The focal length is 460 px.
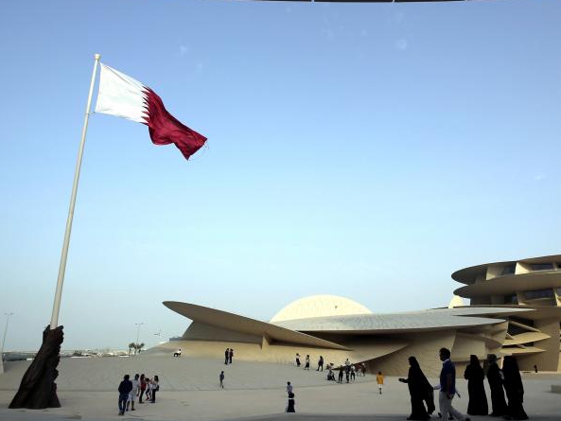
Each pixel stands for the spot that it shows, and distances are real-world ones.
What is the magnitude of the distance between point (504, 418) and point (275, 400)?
11281 millimetres

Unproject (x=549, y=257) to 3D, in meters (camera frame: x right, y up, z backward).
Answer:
(35.82, -6.34, -57.93)

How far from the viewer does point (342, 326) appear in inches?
1775

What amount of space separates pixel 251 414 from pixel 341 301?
6229 cm

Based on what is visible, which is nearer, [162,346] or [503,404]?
[503,404]

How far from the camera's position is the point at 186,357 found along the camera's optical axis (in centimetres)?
4067

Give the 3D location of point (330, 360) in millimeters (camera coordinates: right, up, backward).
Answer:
(4819, -13997, -42471)

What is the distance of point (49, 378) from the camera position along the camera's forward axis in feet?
49.7

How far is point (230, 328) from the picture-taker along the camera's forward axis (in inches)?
1753

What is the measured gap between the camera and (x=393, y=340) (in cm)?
4606

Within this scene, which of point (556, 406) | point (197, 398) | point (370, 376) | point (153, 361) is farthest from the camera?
point (370, 376)

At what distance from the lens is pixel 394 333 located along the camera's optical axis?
150 feet

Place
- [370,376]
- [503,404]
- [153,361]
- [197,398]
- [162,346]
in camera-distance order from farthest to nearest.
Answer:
[162,346] → [370,376] → [153,361] → [197,398] → [503,404]

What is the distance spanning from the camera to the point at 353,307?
72.1 m

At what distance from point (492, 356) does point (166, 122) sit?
11.3 m

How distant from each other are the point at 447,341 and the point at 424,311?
8335 millimetres

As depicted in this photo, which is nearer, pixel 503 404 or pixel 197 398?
pixel 503 404

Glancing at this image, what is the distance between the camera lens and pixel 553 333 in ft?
159

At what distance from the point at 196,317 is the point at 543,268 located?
46350 mm

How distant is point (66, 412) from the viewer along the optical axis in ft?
45.2

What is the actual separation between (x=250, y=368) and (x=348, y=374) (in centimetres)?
699

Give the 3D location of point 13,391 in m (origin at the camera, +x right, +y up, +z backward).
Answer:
(-12.07, -8.33, -22.62)

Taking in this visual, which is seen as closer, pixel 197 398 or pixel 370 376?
pixel 197 398
